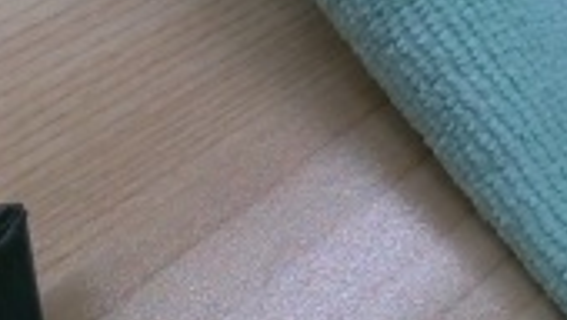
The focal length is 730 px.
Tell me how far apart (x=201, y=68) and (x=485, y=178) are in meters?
0.050

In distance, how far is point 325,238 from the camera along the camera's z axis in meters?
0.104

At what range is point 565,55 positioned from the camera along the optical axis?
0.337 feet

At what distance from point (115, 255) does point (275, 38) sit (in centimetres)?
4.4

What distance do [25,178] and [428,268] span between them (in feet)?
0.201

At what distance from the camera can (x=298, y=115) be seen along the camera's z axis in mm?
115

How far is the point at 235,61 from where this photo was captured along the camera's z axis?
0.121 metres

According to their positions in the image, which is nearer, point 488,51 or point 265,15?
point 488,51

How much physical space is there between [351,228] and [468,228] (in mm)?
17

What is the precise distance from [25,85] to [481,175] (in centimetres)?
7.3

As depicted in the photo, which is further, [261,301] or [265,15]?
[265,15]

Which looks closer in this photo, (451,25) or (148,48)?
(451,25)

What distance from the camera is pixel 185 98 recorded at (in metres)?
0.117

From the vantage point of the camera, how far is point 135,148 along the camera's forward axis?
0.372ft

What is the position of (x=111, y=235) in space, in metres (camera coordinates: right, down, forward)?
(-0.025, 0.011, 0.106)

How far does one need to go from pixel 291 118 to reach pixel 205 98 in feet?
0.046

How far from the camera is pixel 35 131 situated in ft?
0.379

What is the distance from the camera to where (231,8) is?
12.6 cm

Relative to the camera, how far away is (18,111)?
0.118m

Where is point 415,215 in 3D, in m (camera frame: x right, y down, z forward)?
(0.019, 0.008, 0.105)

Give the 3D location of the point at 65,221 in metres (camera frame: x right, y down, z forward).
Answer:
(-0.032, 0.009, 0.108)
